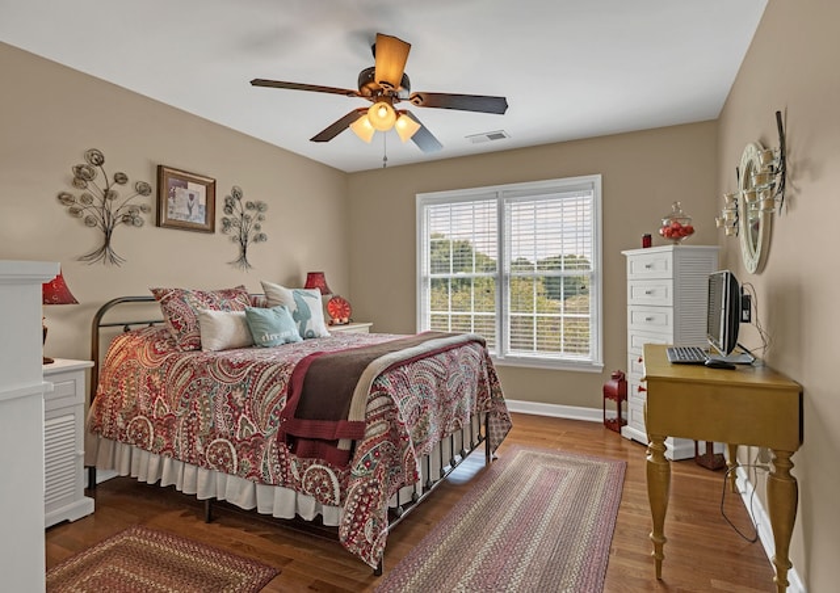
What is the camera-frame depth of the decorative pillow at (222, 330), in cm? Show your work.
Edge pixels: (199, 331), (250, 331)
Real size across the line of sight ≈ 31.1 cm
Apparent size = 250 - 199 = 51 px
Focal length ≈ 470 px
Distance from the camera = focal length · real size / apparent size = 470 · 31.1 / 51 = 286.6 cm
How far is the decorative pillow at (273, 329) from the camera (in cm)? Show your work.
Edge pixels: (247, 327), (297, 327)
Real size across the line of sight ≈ 32.7 cm
Apparent size = 297 - 247 = 50 px
Distance from the camera = focal length · real size / apparent size = 470 · 32.7 / 50 = 307.4 cm
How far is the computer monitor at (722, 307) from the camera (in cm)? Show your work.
Edge pixels: (725, 270), (723, 355)
Real size across the line of sight ≈ 37.1 cm
Apparent size = √((725 - 723)² + (355 - 270)²) = 85 px
Distance from the camera = focal length · real size / apparent size = 470 · 37.1 / 85 = 205.1 cm
